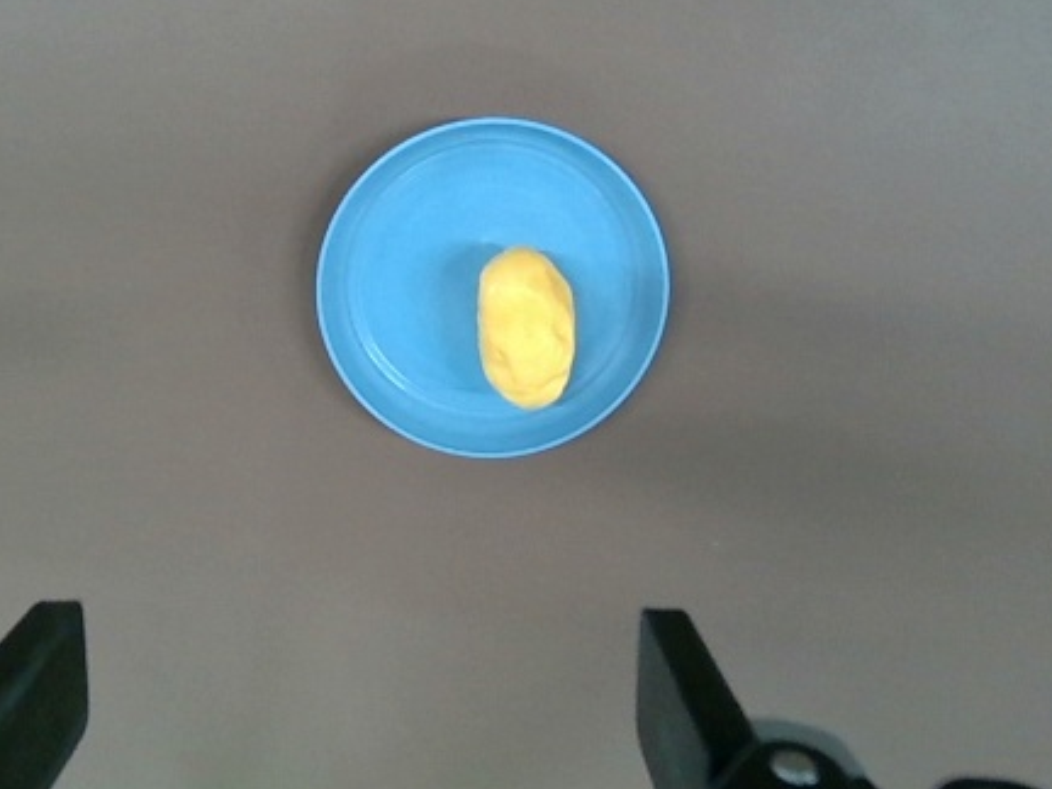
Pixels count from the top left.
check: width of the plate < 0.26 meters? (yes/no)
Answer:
Yes
